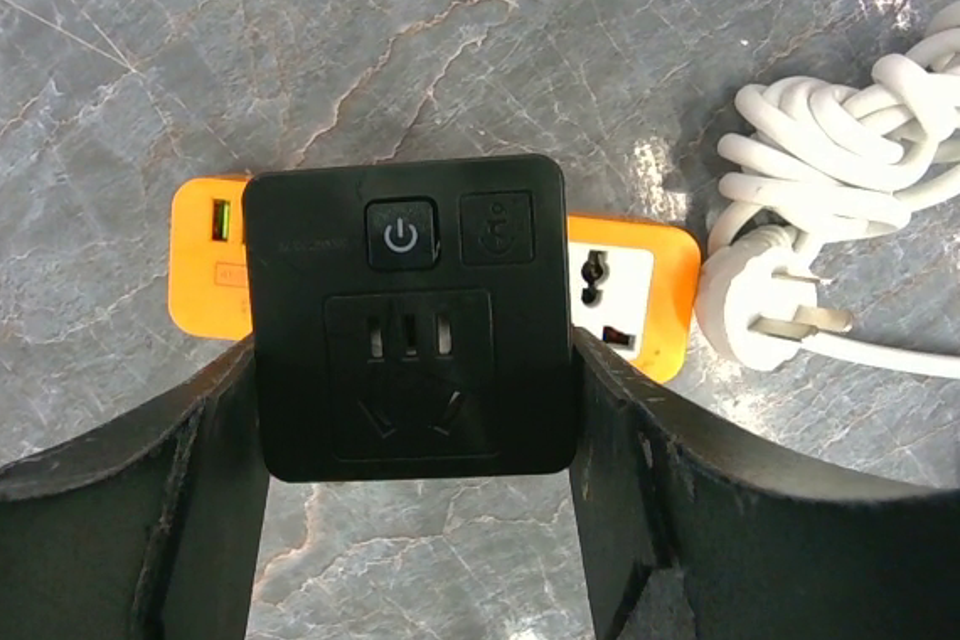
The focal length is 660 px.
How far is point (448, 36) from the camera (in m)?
0.216
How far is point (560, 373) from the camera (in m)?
0.123
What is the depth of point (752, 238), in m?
0.198
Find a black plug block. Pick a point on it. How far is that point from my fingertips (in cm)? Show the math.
Where the fingertips would meet: pixel (423, 344), depth: about 14.9 cm
Black plug block: pixel (411, 317), depth: about 12.2 cm
Ahead = object depth - fingertip depth = 12.2 - 14.9 = -2.7 cm
Right of the fingertips: about -0.2 cm
Down from the fingertips: about -0.8 cm
Straight-line distance = sqrt(ahead^2 + right^2 + down^2) = sqrt((-2.7)^2 + (-0.2)^2 + (-0.8)^2) = 2.8 cm
